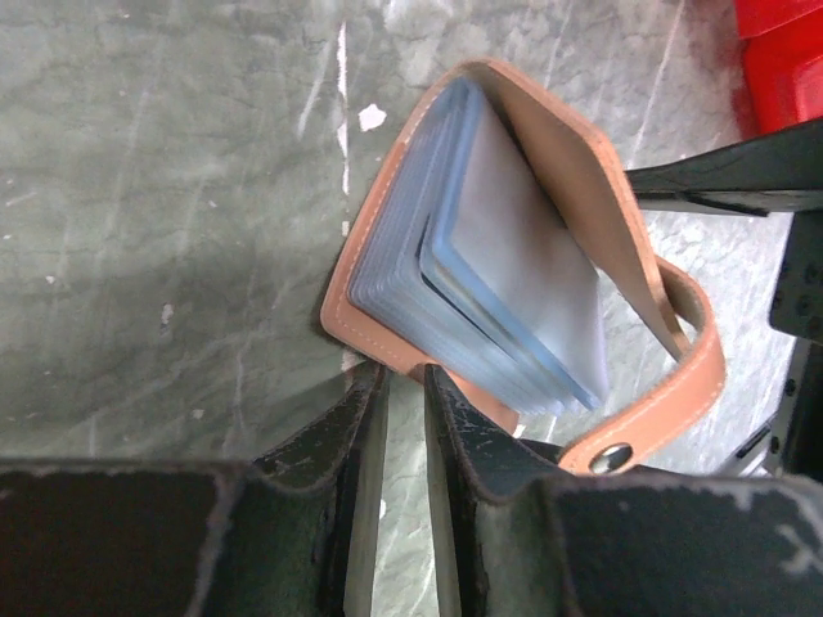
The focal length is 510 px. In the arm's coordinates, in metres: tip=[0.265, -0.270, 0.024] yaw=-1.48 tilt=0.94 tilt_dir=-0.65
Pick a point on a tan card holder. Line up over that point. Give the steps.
Tan card holder: at (561, 167)
Going straight down, the gripper lands at: (414, 375)
Error right in the picture ≈ 0.026 m
Error up in the picture ≈ 0.059 m
Picture right, in the arm's axes = (cos(yaw), sin(yaw)) = (cos(-1.48), sin(-1.48)) = (0.091, -0.996)
Picture up, in the arm's axes = (-sin(yaw), cos(yaw)) = (0.996, 0.091)
Move = error right × picture right + error up × picture up = 0.026 × (0.091, -0.996) + 0.059 × (0.996, 0.091) = (0.061, -0.021) m
New position = tip + move = (0.265, -0.270) + (0.061, -0.021) = (0.326, -0.291) m
Length of the move = √(0.061² + (-0.021)²) = 0.065 m
Lined up to begin with (within 0.02 m)? 0.065 ≥ 0.02, so no
